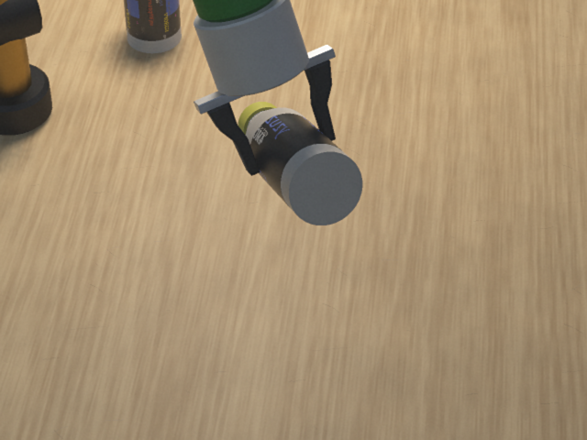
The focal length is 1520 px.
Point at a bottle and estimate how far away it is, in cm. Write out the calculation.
Pixel: (302, 164)
Edge pixels: (272, 186), (323, 135)
Apparent size = √((323 - 272)² + (186 - 135)²) = 72 px
Physical size ≈ 4.2 cm
Distance = focal length × physical size / apparent size = 1520 × 4.2 / 72 = 88.7 cm
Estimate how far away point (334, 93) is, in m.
1.45
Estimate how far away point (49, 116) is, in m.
1.42
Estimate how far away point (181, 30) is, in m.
1.51
